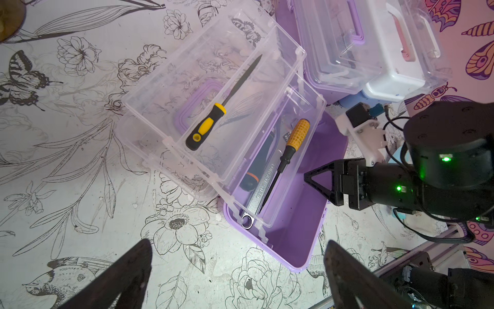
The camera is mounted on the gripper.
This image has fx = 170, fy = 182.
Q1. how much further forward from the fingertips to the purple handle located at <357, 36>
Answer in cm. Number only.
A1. 34.6

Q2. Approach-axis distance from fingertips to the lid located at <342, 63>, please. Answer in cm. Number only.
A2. 29.5

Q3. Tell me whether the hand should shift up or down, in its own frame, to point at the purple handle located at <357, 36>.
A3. up

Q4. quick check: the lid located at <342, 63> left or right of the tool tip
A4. right

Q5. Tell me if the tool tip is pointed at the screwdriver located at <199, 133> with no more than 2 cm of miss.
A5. No

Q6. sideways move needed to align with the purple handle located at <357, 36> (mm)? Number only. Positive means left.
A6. -239

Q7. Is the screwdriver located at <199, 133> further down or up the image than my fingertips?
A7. Up

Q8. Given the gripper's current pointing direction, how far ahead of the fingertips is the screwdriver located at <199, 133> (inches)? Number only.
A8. 5.1

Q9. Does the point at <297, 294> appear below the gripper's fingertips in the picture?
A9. Yes

